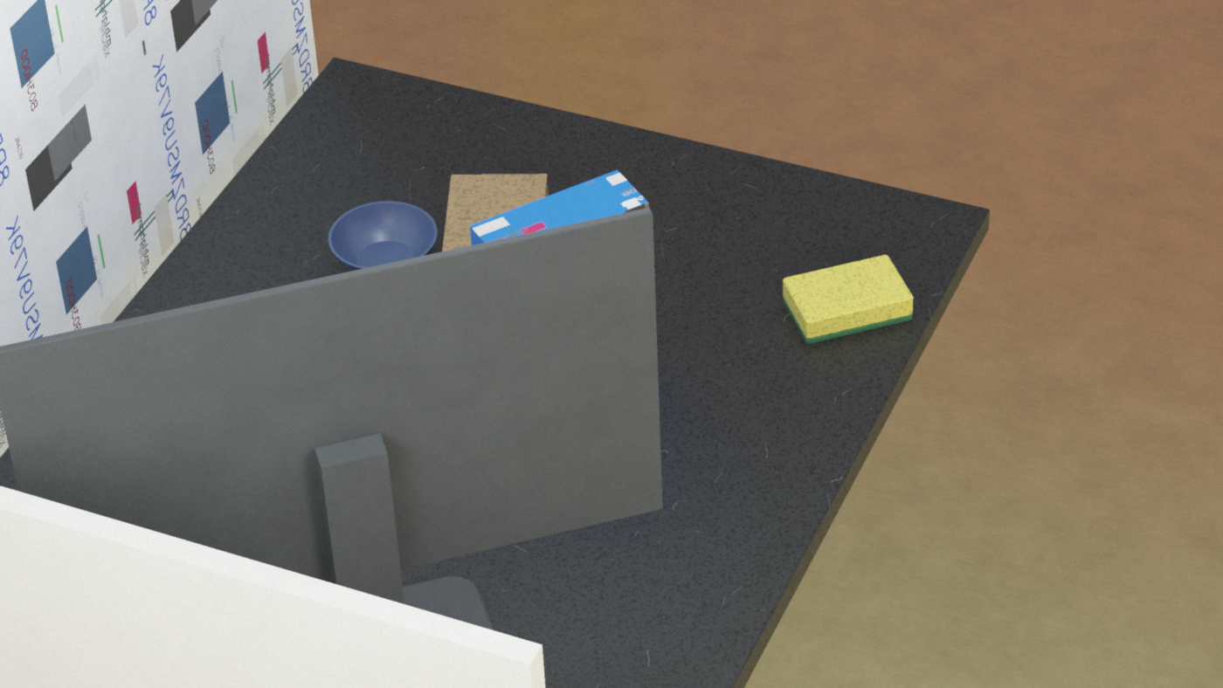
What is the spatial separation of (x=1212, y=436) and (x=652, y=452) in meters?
1.396

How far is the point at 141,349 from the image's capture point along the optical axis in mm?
2402

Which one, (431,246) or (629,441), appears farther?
(431,246)

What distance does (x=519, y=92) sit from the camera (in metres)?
4.426

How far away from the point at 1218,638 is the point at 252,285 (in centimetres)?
122.6

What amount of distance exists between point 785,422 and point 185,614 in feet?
2.741

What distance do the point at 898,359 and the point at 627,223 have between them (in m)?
0.605

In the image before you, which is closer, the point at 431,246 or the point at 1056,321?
the point at 431,246

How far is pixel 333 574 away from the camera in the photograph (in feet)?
8.512

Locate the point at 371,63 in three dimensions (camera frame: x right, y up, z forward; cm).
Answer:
(-34.8, 40.8, 449.3)

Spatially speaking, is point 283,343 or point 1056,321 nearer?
point 283,343

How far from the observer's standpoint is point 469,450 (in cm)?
256.9

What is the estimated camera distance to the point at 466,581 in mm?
2774

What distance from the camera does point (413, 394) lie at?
8.242 feet

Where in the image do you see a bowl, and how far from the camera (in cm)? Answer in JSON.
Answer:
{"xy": [382, 234], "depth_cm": 315.6}

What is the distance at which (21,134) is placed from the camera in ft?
9.473

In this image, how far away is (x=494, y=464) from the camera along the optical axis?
2.588m

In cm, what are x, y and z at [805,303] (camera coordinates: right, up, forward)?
(18.9, 4.0, 301.8)
